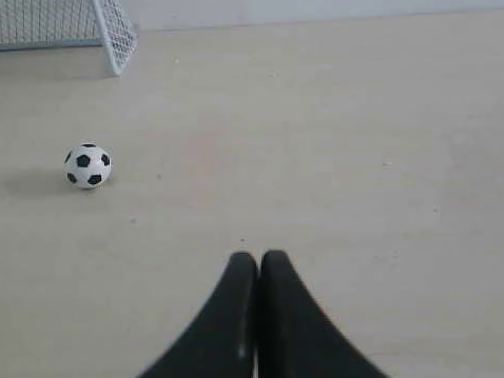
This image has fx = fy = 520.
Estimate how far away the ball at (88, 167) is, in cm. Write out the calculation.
True span: about 3.6 cm
Opposite edges: (88, 143), (88, 189)
Span in the image = 189 - 143 = 46 px
Depth = focal length * true span / span in the image = 520 * 3.6 / 46 = 40.7 cm
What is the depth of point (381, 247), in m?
0.346
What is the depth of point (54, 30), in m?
0.642
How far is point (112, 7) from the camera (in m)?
0.570
